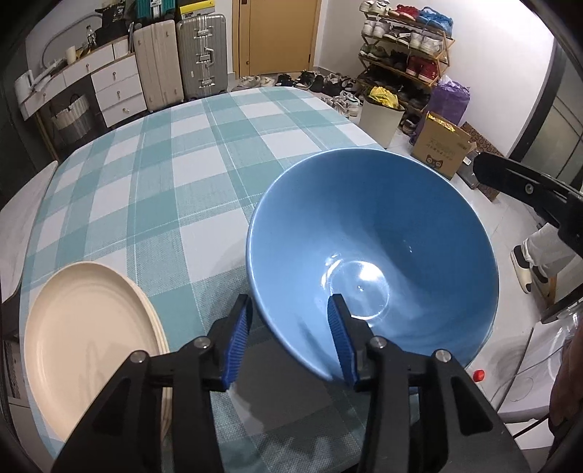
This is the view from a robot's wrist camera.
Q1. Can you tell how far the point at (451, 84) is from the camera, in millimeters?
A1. About 805 mm.

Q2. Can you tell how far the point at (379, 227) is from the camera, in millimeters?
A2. About 190 mm.

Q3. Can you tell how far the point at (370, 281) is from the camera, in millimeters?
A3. About 186 mm.

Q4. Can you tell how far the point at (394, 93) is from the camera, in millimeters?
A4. About 1190 mm.

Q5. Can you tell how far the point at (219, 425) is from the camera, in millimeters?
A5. About 132 mm.

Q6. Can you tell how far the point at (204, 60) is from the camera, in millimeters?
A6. About 1095 mm.

